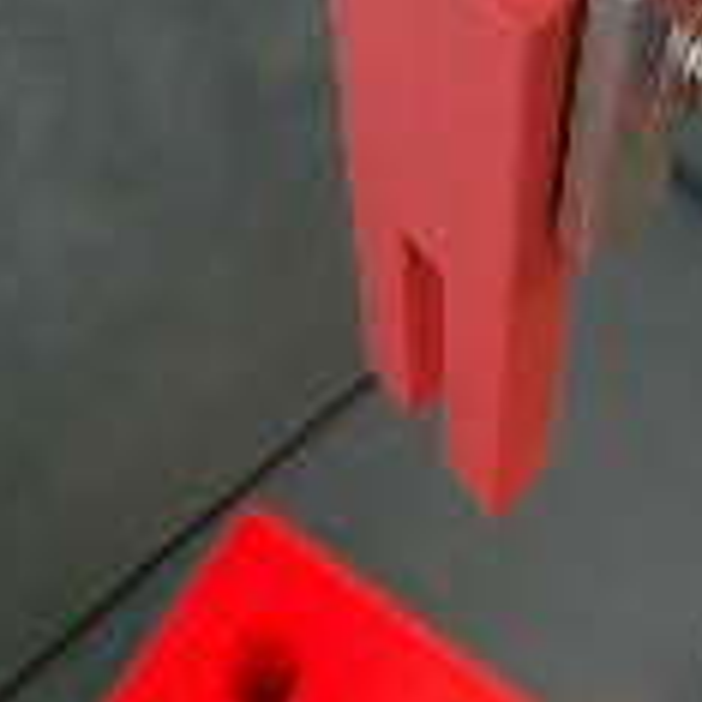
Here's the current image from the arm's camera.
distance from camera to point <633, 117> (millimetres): 108
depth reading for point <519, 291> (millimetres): 134
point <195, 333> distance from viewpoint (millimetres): 467
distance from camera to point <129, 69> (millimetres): 452
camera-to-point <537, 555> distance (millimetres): 469
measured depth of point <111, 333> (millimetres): 445
